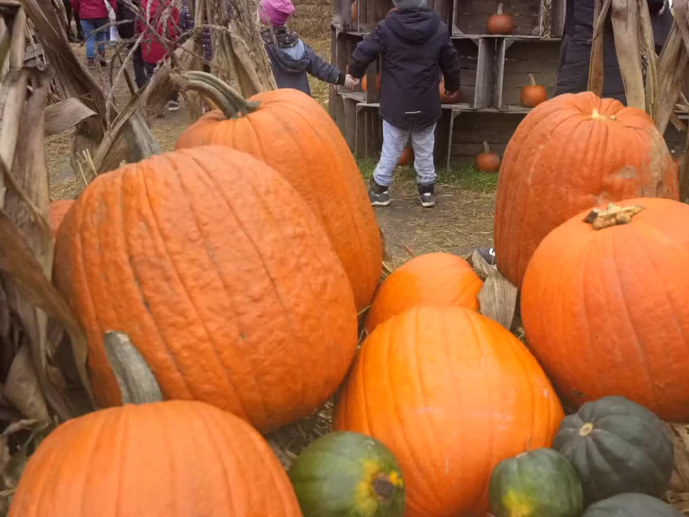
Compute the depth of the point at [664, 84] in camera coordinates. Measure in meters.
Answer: around 1.84 m
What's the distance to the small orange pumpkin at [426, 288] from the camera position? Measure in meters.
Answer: around 1.60 m
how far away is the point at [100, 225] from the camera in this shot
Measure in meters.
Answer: around 1.28 m
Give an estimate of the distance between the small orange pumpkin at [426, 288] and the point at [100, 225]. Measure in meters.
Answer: around 0.55 m
